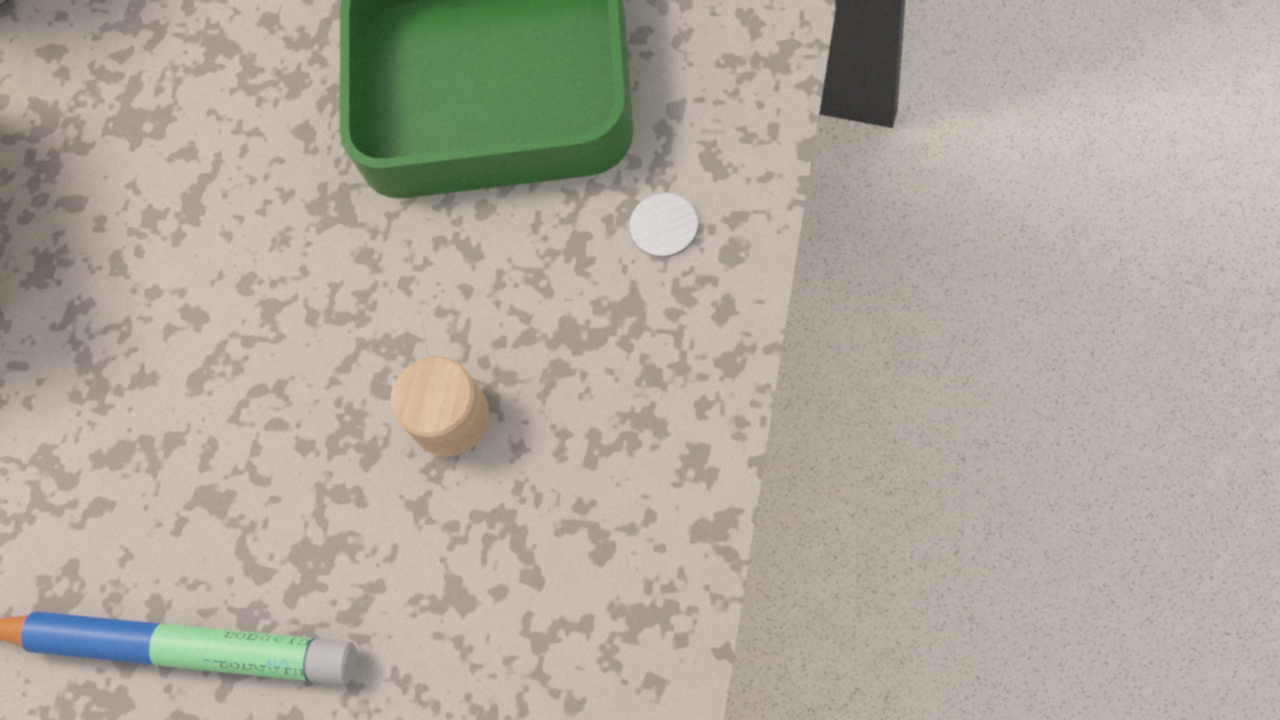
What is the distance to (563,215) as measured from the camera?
0.529m

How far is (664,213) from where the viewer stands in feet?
1.711

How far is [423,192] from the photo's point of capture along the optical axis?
53.6cm

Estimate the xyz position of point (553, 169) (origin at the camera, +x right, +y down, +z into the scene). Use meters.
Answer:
(-0.031, -0.068, 0.526)

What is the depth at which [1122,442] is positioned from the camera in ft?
4.077

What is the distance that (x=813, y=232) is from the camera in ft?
4.410

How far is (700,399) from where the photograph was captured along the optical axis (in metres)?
0.498

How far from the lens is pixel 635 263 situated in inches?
20.42

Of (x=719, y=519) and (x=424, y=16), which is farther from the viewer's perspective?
(x=424, y=16)

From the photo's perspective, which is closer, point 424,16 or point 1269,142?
point 424,16

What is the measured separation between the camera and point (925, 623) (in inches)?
47.72

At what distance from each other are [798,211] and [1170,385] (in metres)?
0.838

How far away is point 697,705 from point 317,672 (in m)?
0.121

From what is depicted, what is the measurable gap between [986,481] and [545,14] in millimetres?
798

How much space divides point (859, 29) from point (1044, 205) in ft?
0.799

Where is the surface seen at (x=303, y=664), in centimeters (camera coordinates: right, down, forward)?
(-10.7, 9.7, 47.1)

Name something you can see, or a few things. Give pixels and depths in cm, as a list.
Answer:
- marker (183, 646): 47.8 cm
- coin (663, 225): 52.0 cm

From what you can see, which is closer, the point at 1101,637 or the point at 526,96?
the point at 526,96
